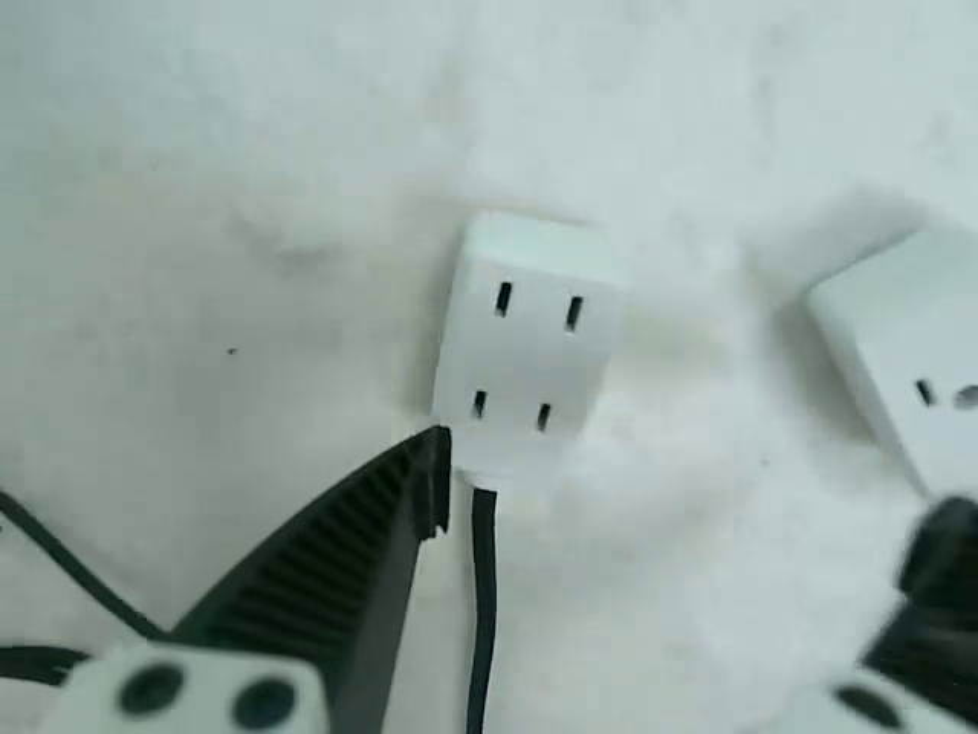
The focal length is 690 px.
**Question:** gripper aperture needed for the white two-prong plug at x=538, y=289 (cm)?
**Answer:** The real-world width of the white two-prong plug at x=538, y=289 is close to 3.3 centimetres.

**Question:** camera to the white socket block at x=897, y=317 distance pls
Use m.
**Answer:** The camera is separated from the white socket block at x=897, y=317 by 0.129 metres.

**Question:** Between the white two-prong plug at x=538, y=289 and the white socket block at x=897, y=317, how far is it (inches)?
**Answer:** Measured in 3D, the distance from the white socket block at x=897, y=317 to the white two-prong plug at x=538, y=289 is 2.6 inches.

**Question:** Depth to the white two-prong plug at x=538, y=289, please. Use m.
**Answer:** The white two-prong plug at x=538, y=289 appears at a camera distance of 0.133 metres.

